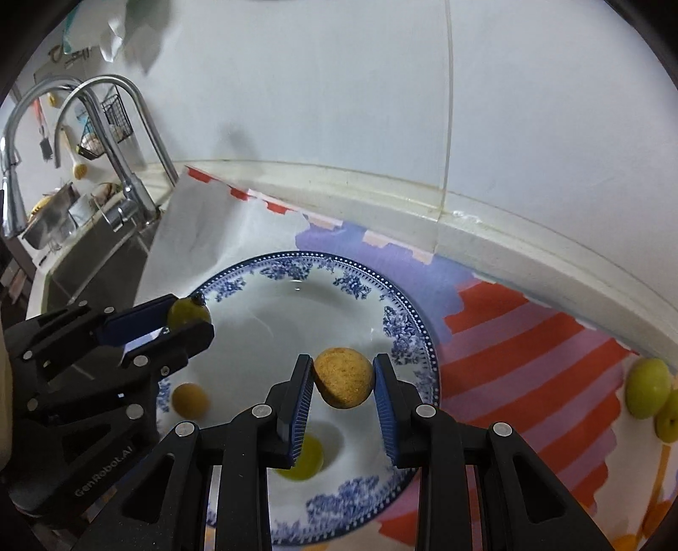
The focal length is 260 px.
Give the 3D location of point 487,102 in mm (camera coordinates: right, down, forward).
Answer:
(85, -111, 106)

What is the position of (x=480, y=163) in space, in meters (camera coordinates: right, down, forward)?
(0.091, -0.085, 0.140)

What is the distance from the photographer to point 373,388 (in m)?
0.11

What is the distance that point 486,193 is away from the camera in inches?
6.04

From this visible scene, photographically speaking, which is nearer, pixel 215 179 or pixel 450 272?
pixel 450 272

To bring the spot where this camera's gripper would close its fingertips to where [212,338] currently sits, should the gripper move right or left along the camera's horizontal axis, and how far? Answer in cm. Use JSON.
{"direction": "left", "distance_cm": 7.3}

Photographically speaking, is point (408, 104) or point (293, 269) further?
point (293, 269)

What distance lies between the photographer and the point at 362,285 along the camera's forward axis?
19.2cm

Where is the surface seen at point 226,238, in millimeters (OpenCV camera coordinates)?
(-124, -56, 253)

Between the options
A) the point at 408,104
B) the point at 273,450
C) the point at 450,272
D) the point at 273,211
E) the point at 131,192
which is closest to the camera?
the point at 273,450

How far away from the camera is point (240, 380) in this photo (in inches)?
6.51

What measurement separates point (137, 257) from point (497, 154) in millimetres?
485

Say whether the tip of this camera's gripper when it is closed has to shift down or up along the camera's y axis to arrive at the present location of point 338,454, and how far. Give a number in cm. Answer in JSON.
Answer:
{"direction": "down", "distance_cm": 5.6}

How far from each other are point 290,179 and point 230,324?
15.4cm

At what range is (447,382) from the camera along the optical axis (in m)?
0.15

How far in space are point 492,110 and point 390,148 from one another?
82 millimetres

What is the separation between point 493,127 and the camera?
116mm

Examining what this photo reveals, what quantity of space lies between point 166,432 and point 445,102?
28.6 centimetres

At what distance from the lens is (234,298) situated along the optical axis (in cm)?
20.5

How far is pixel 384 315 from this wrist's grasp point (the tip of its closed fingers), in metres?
0.06

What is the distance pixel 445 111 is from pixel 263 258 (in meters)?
0.18

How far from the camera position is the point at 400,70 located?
4.64 inches

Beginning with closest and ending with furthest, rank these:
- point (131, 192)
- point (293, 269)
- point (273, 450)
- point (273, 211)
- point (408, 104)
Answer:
point (273, 450)
point (408, 104)
point (293, 269)
point (273, 211)
point (131, 192)

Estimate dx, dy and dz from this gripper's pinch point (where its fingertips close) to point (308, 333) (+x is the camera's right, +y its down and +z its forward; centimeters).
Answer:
(-2.5, -0.7, 5.1)

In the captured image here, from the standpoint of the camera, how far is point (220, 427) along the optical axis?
0.240 feet

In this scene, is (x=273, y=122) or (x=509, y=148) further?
(x=273, y=122)

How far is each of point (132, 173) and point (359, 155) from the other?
419 mm
